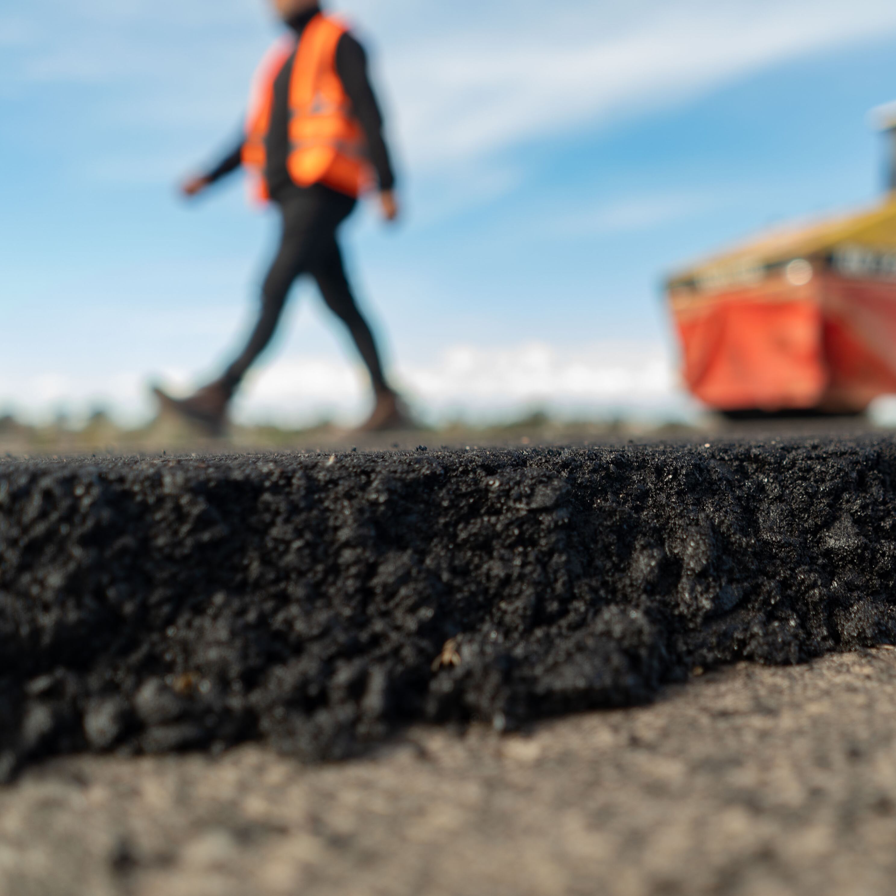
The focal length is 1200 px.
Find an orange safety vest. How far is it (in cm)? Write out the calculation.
Pixel: (310, 115)
Edge pixels: (305, 27), (320, 182)
Apparent size = √((320 − 305)² + (182 − 27)²) = 156 px
True size ≈ 62.6 cm
Depth = focal length × true size / apparent size = 1200 × 62.6 / 156 = 481.5 cm
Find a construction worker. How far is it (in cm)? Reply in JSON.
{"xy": [307, 173], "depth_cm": 479.5}
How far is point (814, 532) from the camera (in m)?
2.54
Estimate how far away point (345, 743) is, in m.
2.05
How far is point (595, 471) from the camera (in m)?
2.44
